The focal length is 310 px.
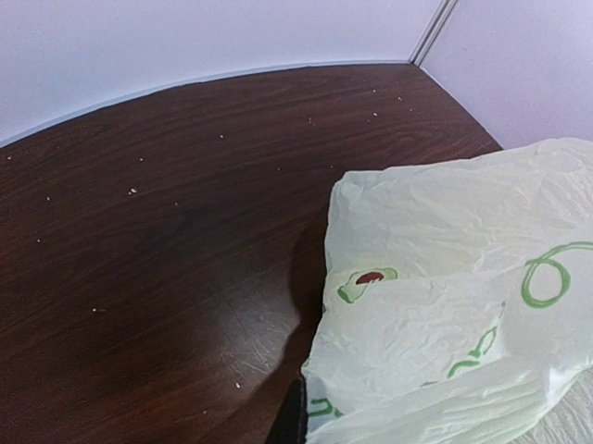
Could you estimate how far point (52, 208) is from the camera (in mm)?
274

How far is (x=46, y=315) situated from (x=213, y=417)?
0.186m

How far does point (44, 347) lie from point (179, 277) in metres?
0.156

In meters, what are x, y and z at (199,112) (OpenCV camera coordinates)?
(-0.150, -0.170, 0.407)

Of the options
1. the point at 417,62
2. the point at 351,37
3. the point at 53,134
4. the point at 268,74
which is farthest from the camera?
the point at 417,62

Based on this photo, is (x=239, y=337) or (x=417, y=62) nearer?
(x=239, y=337)

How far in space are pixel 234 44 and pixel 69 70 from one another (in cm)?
26.7

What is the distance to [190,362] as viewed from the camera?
24.8 centimetres

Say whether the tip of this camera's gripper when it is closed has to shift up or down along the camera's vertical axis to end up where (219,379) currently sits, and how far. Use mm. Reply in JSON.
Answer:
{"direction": "down", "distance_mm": 78}

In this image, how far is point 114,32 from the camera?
1.010 ft

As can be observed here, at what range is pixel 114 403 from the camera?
0.207m

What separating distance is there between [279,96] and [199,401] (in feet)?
1.443

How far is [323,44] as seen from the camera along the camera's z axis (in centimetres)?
55.2

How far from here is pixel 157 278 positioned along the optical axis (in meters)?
0.277

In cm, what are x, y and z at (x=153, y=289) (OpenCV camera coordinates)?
(-14.4, 5.6, 27.0)

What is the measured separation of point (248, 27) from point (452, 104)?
503 millimetres

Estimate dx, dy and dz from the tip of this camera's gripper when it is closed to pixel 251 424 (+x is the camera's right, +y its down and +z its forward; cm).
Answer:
(-4.7, 11.5, 14.1)

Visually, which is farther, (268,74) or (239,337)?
(268,74)

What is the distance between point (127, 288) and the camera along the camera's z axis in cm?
26.3

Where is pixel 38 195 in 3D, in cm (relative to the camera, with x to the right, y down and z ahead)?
(-31.5, -4.2, 27.5)

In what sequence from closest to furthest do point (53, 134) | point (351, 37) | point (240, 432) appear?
point (240, 432)
point (53, 134)
point (351, 37)

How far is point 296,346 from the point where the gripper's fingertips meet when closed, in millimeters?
198

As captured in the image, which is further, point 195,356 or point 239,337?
point 239,337

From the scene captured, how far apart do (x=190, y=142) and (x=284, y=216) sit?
0.523 ft

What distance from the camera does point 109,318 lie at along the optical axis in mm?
243

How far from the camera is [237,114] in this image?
1.394 feet

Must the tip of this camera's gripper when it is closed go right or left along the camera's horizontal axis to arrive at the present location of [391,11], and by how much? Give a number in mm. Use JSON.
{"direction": "right", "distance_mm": 192}
